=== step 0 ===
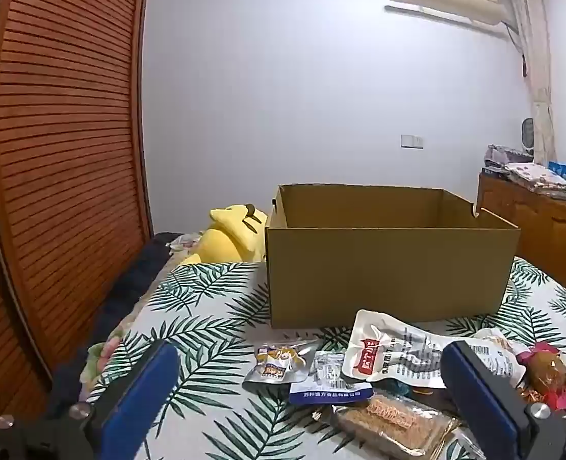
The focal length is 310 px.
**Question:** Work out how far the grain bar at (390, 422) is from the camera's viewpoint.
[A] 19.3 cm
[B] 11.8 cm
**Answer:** A

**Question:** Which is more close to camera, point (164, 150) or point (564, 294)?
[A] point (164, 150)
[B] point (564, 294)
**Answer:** B

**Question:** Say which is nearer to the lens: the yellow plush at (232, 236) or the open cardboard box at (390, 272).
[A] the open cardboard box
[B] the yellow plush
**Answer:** A

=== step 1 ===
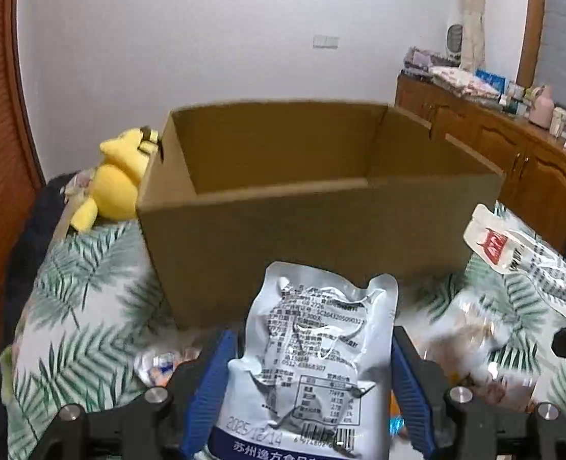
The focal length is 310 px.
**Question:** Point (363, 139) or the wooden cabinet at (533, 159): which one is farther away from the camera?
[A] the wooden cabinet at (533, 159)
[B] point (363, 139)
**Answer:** A

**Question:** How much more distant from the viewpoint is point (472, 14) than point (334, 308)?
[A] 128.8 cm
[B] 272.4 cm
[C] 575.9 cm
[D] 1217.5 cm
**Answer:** A

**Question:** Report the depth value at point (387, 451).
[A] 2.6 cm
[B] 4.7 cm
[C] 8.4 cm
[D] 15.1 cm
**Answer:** C

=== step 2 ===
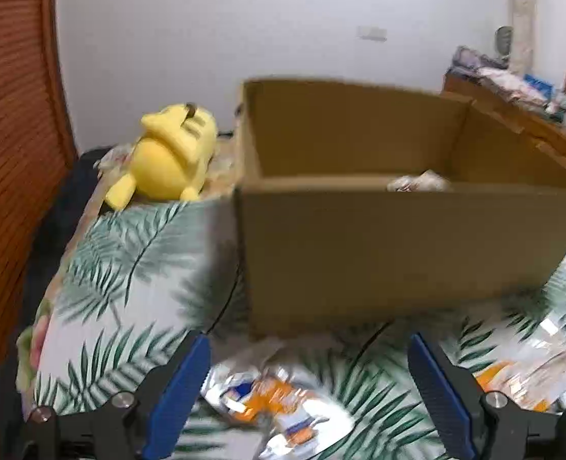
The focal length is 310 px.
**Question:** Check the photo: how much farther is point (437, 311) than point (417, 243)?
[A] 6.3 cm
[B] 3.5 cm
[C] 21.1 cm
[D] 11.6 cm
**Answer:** A

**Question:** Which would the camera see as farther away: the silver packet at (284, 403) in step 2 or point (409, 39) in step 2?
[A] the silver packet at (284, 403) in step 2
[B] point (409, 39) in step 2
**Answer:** B

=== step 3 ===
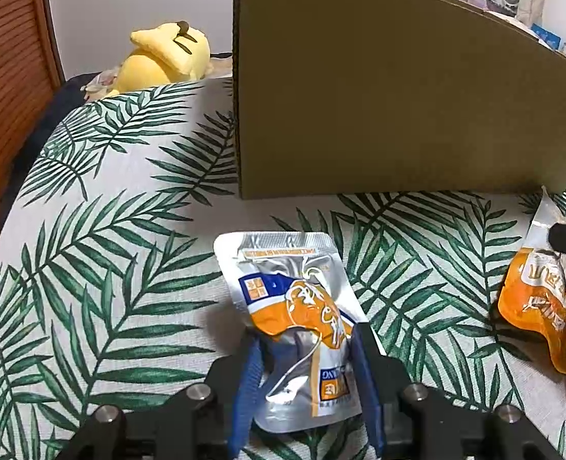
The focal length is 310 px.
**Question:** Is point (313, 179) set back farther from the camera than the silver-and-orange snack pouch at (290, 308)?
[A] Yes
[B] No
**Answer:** A

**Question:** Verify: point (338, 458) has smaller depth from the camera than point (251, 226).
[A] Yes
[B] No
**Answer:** A

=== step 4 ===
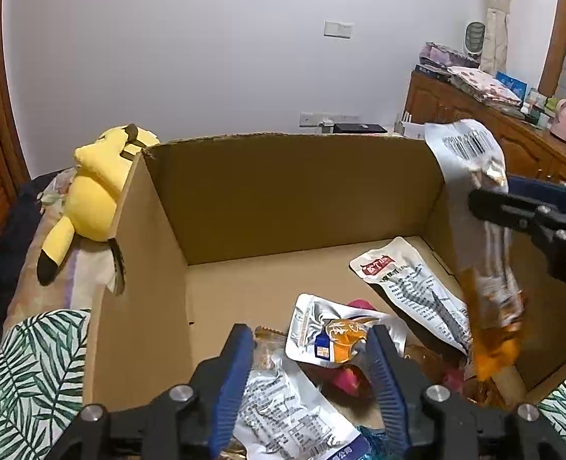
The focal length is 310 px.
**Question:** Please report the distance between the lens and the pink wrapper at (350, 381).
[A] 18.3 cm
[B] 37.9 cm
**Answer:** A

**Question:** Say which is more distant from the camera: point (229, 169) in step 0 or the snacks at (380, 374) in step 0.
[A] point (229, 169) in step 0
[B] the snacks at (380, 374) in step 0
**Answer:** A

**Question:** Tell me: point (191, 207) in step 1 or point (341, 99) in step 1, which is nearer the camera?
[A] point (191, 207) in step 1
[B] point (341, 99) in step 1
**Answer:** A

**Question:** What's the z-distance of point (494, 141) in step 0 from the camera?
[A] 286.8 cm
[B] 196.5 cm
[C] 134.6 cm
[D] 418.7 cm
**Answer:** B

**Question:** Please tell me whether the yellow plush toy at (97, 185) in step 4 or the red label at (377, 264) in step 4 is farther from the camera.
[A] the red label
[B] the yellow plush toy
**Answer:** B

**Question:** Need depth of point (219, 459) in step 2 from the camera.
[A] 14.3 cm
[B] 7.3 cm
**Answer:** A

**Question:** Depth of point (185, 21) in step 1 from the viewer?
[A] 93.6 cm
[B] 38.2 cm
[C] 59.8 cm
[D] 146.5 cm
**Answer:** D

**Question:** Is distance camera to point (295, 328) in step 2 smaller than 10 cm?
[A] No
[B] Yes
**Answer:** A

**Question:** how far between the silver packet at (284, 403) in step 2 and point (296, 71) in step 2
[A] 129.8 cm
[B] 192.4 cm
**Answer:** B

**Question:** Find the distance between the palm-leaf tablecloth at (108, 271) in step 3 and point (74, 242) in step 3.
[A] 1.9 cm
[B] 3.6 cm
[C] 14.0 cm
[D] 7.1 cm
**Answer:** B

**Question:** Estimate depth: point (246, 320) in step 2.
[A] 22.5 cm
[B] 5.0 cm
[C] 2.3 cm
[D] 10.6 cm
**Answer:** A

